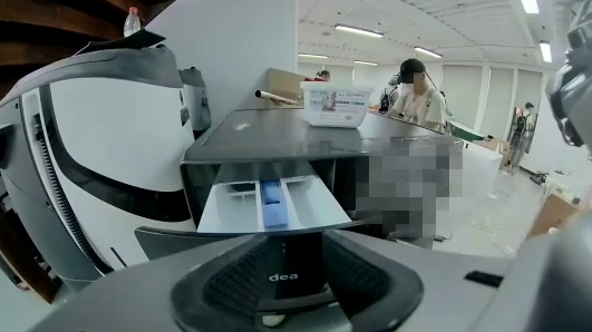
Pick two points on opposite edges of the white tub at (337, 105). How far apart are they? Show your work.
Physical span: about 14.0 cm
Edges: (304, 103), (367, 106)
Apparent span = sqrt((367 - 304)^2 + (106 - 103)^2) = 63 px
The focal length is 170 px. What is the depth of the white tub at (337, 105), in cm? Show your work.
Depth = focal length * physical span / apparent span = 170 * 14.0 / 63 = 37.8 cm
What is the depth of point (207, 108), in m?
1.18
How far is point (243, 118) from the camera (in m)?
0.47
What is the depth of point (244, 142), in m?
0.27
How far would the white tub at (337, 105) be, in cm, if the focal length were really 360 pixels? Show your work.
Depth = focal length * physical span / apparent span = 360 * 14.0 / 63 = 80.0 cm
